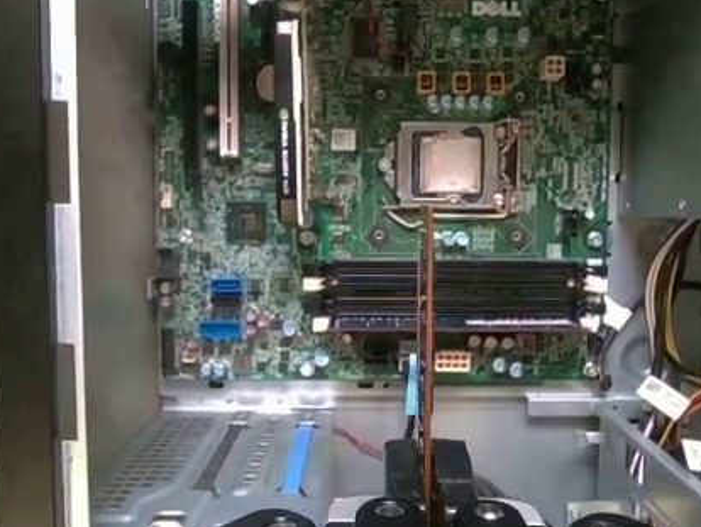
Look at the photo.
closest between pixel <71, 365> and pixel <590, 0>: Pixel <71, 365>
the green motherboard seen at <336, 170> distance from viewpoint: 14 inches
range to the CPU socket seen at <458, 163>: 14 inches
pixel <590, 0>–the green motherboard seen at <336, 170> distance: 6 inches
depth to pixel <480, 392>: 15 inches
